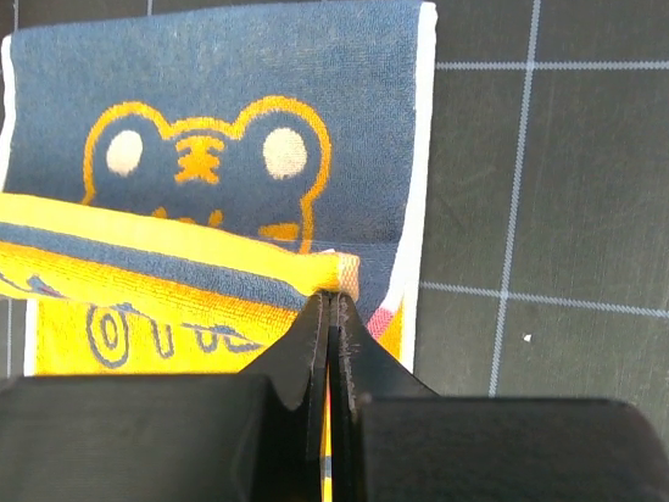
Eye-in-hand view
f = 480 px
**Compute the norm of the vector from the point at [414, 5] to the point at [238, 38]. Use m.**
~0.093 m.

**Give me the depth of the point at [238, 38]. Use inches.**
~9.9 in.

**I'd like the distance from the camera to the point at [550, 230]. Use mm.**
~222 mm.

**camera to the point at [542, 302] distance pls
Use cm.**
~22.5 cm.

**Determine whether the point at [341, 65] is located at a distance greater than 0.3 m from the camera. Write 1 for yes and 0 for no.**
0

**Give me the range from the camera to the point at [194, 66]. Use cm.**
~26.0 cm.

